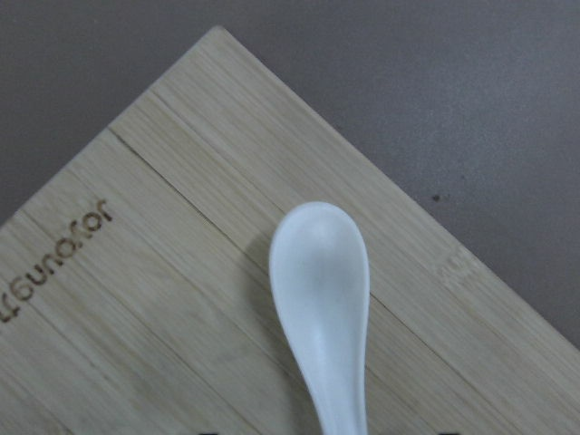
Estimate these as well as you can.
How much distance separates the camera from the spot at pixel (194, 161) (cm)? 16.7 cm from the camera.
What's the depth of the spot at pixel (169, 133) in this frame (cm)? It's 16.7 cm away.
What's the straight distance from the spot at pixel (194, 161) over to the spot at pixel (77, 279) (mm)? Approximately 63 mm.
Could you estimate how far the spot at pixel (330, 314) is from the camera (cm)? Roughly 15.1 cm from the viewpoint.
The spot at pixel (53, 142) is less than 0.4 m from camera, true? Yes
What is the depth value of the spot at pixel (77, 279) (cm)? Depth: 15.8 cm.
